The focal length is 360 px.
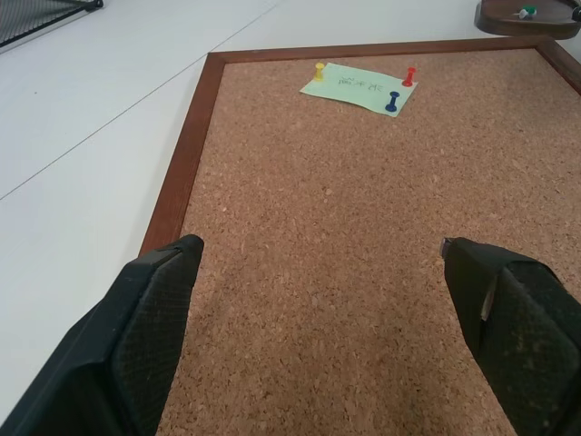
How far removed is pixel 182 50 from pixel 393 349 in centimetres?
34.0

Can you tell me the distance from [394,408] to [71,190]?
0.733ft

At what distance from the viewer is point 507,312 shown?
7.1 centimetres

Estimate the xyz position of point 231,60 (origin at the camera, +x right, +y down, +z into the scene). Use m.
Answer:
(-0.052, -0.137, 0.304)

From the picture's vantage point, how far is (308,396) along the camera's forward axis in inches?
5.10

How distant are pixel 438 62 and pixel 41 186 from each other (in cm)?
30.8

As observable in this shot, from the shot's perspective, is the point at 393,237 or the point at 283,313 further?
the point at 393,237

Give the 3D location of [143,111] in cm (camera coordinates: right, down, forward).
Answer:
(-11.8, -8.7, 28.3)

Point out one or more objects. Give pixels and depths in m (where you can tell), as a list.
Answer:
- green pin (528, 10)
- dark reddish-brown tray (505, 22): 0.327 m

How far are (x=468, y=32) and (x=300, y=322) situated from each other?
34.0 cm

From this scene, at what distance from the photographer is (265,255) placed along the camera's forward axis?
0.171 metres

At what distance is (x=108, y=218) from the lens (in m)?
0.209

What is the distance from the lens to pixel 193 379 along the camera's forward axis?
13.6cm

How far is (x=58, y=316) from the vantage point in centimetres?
17.0

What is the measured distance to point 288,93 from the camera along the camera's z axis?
0.875ft

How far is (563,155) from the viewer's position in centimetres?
20.4

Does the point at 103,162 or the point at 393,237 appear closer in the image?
the point at 393,237
